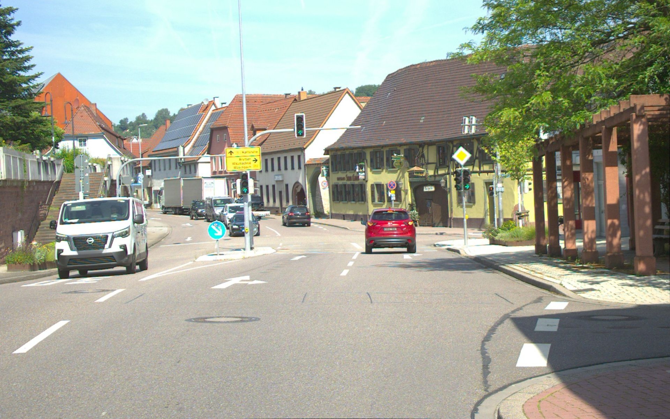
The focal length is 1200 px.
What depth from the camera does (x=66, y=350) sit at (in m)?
11.4

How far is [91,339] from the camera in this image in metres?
12.2

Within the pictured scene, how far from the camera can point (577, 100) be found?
2559 centimetres

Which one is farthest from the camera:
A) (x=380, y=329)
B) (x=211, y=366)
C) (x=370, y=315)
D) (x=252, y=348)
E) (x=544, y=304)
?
(x=544, y=304)

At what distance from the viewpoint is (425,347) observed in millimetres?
11364

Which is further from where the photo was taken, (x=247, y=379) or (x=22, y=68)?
(x=22, y=68)

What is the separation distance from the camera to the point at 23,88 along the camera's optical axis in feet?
235

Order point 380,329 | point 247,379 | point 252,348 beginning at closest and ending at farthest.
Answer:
point 247,379, point 252,348, point 380,329

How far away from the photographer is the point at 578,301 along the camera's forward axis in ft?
57.4

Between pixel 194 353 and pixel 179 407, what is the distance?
277 cm

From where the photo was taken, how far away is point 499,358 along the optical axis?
1059cm

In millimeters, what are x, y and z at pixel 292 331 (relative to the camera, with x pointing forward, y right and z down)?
(12700, -432, 1335)

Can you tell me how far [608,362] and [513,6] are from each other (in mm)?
17513

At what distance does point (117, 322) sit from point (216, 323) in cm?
122

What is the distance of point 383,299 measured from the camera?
17.0m

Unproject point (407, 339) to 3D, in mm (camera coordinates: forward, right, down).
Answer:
(11962, 749, 1333)

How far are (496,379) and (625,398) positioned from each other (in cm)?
134

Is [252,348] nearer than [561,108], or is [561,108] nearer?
[252,348]

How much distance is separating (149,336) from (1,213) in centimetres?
3358

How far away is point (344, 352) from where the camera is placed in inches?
435

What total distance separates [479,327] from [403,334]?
101cm

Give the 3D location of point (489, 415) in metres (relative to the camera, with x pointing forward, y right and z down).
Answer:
(8.11, 1.06, 1.42)

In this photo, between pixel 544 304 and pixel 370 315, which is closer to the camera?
pixel 370 315
